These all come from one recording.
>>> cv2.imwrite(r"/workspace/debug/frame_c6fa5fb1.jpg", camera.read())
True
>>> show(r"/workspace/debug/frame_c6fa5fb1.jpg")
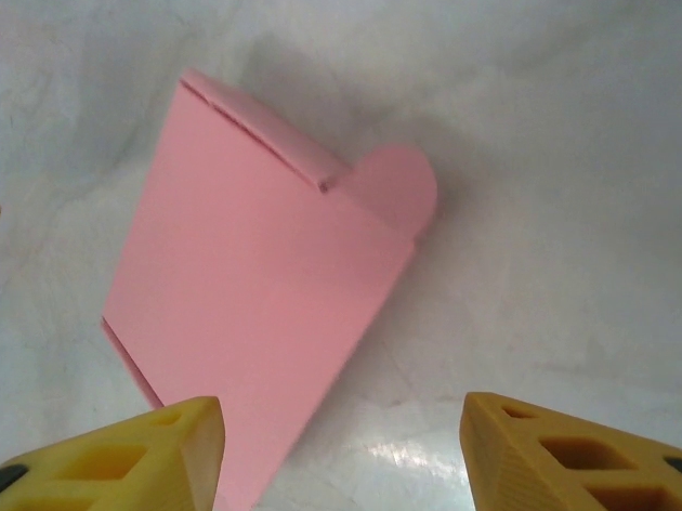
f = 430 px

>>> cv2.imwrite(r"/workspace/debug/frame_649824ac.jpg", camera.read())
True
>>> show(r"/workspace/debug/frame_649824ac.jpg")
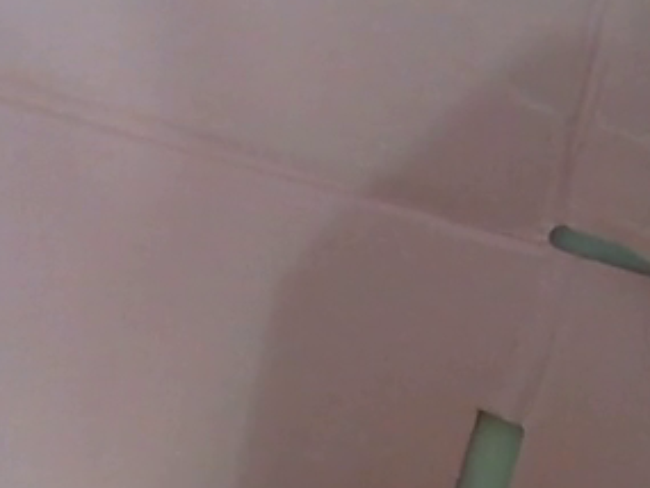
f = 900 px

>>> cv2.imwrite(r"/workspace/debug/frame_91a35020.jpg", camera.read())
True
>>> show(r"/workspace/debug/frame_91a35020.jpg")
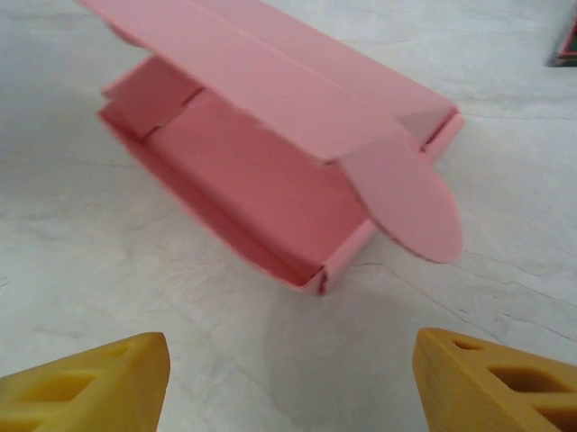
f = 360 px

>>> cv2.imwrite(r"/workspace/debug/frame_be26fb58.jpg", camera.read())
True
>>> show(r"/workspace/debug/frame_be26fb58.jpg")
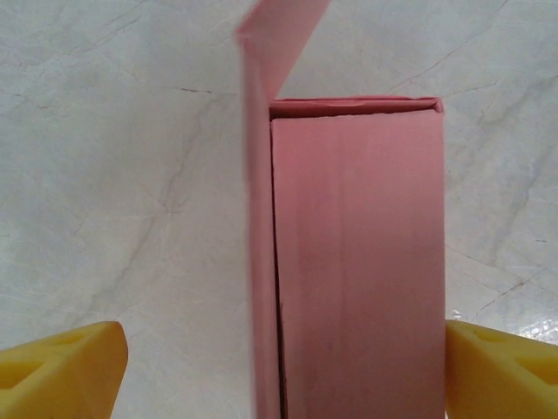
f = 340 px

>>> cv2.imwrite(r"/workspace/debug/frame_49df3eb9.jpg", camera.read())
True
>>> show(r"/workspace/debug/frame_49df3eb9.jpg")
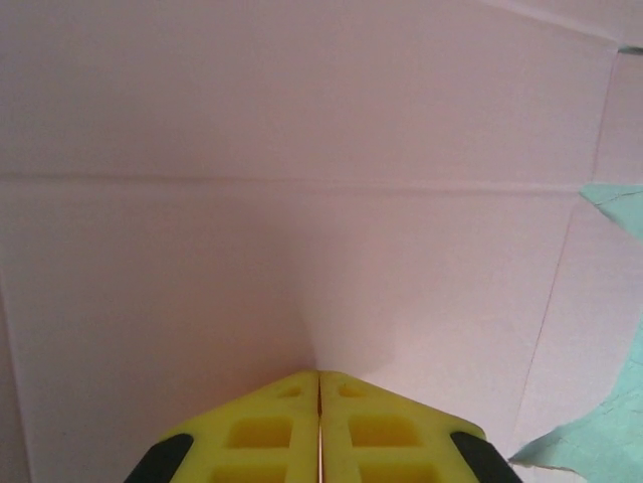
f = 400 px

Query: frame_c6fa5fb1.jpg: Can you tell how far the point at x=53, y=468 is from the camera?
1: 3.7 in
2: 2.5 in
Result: 2
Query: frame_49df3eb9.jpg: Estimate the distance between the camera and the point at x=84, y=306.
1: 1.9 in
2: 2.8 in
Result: 2
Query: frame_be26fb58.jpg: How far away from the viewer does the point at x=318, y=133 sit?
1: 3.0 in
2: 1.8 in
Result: 1
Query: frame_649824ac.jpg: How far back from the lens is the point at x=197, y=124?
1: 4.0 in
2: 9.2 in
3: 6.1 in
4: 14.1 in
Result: 1
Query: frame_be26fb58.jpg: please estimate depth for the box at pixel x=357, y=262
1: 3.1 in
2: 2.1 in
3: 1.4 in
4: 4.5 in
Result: 1
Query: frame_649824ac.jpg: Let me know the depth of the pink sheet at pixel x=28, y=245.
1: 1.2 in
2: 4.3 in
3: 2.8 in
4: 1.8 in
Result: 2
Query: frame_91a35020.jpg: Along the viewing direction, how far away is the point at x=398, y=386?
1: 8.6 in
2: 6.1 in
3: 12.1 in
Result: 2
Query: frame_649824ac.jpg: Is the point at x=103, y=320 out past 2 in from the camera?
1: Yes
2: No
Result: 1
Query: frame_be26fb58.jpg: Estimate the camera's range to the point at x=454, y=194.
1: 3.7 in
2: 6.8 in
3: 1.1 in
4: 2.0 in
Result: 2
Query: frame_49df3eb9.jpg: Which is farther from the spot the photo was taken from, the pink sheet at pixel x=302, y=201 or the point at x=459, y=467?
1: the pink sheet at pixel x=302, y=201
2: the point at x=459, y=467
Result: 1
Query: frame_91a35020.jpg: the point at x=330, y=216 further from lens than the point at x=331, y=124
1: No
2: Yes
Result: 2
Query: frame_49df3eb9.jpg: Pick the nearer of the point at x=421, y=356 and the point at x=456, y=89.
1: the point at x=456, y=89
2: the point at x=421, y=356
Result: 1
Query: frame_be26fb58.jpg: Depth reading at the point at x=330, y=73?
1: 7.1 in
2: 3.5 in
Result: 1
